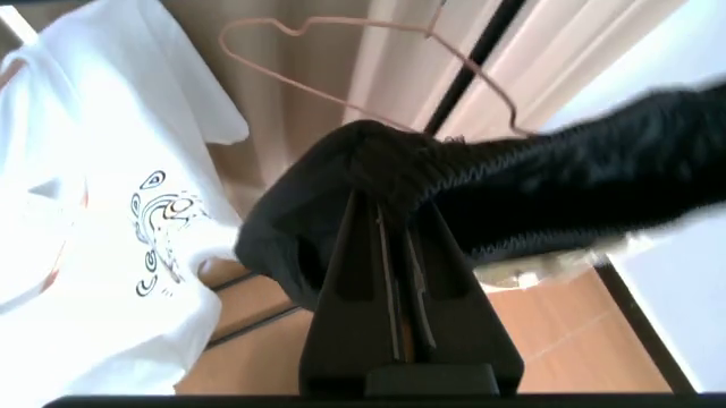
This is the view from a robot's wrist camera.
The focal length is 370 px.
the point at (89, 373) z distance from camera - 371 mm
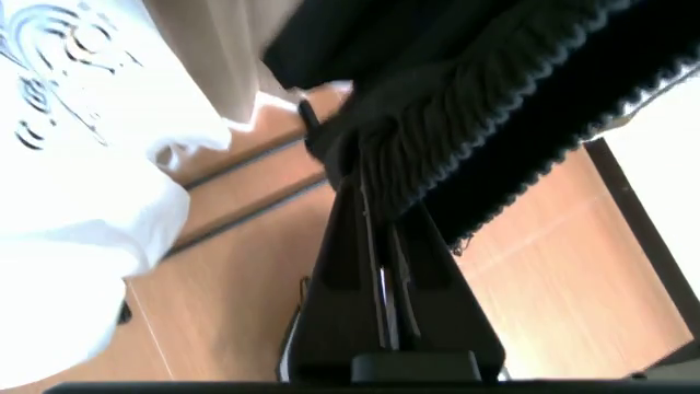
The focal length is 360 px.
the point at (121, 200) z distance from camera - 466 mm
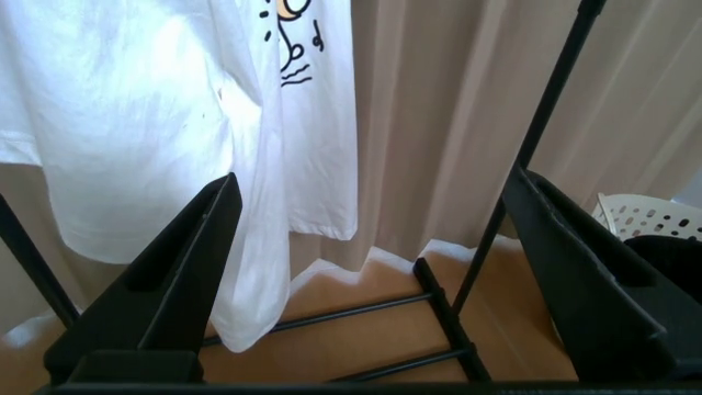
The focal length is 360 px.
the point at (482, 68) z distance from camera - 752 mm
